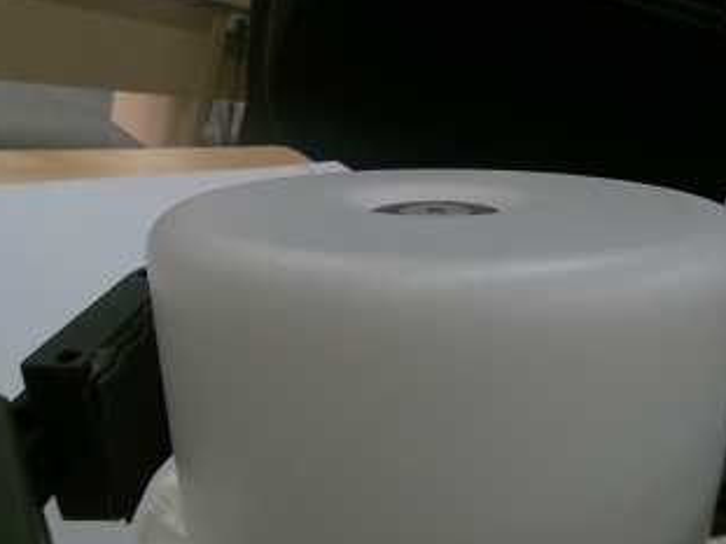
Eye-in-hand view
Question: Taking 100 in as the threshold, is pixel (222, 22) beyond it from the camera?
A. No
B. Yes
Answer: A

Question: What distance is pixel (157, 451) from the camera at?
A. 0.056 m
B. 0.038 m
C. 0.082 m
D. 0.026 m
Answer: C

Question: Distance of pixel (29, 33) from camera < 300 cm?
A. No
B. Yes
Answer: B

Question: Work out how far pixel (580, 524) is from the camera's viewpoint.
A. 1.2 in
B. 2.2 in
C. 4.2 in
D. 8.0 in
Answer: B

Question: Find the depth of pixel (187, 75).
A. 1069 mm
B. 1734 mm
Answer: B

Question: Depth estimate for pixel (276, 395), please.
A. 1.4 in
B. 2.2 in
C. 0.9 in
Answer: B

